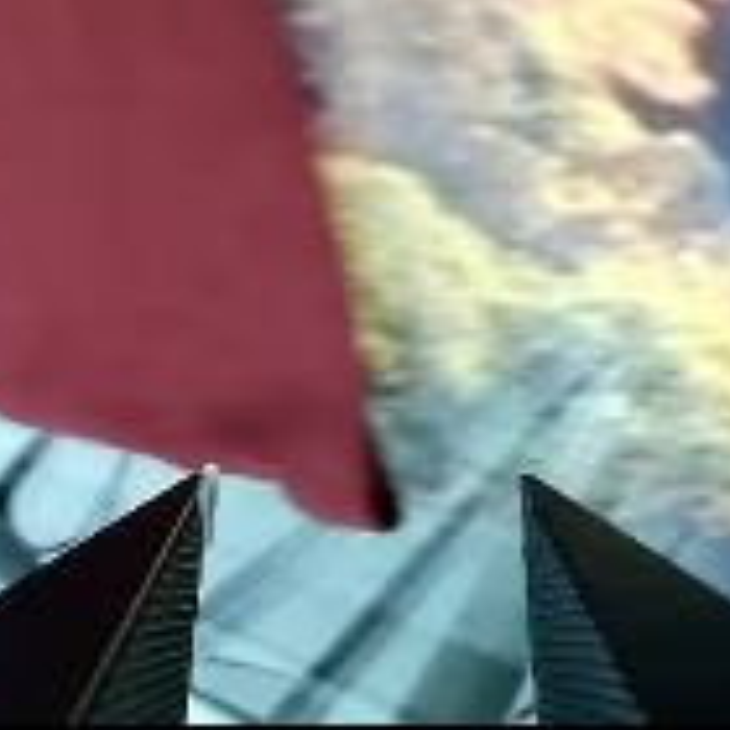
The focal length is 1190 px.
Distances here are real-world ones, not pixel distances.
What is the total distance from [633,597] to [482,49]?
0.348 ft

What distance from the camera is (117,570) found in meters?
0.157

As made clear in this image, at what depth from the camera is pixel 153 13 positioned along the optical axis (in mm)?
269

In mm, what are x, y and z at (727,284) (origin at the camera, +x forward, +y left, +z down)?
(200, -60, -14)

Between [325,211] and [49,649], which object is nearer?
[49,649]

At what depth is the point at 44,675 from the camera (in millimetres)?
128

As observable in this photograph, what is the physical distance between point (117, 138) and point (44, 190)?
0.047 metres

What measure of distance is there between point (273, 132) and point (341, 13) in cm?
3.7

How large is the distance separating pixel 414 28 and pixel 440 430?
3.60 inches

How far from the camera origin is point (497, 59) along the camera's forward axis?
8.33 inches

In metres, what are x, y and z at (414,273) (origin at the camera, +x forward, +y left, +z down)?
(0.251, -0.010, -0.019)

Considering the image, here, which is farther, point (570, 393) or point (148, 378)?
point (148, 378)

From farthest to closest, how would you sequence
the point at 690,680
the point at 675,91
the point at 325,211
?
the point at 325,211 → the point at 675,91 → the point at 690,680

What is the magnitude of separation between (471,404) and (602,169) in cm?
6.9

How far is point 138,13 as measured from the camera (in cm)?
27.2

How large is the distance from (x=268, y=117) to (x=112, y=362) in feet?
0.400

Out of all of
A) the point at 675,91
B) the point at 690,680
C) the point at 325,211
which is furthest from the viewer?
the point at 325,211

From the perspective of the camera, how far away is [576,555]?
0.166m

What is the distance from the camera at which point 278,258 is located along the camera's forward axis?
10.95 inches

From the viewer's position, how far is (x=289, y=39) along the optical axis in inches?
9.66

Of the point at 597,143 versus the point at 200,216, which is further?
the point at 200,216

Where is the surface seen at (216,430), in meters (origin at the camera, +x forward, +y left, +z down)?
(0.331, 0.041, 0.018)

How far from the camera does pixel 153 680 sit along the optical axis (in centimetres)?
16.8
